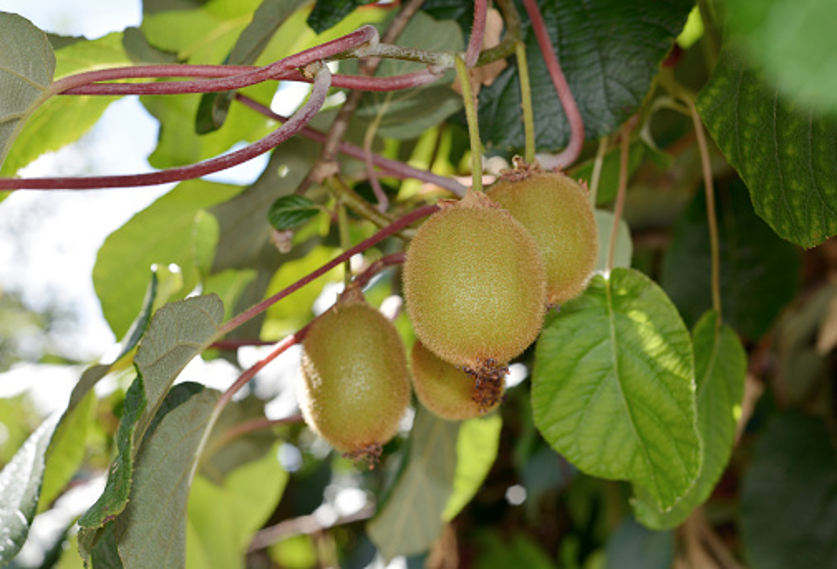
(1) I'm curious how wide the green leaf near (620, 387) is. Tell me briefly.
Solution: 6.6 cm or so.
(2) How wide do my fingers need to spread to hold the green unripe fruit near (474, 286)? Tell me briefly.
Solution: Approximately 4.7 cm.
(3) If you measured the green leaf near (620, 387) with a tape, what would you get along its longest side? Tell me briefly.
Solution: Probably 9.5 cm.
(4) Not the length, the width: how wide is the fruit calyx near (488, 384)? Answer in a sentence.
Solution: I'd say 1.6 cm.
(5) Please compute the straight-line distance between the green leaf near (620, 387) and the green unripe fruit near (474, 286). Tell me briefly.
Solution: Approximately 10.5 cm.
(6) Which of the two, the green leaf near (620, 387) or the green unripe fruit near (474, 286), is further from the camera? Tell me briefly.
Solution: The green leaf.
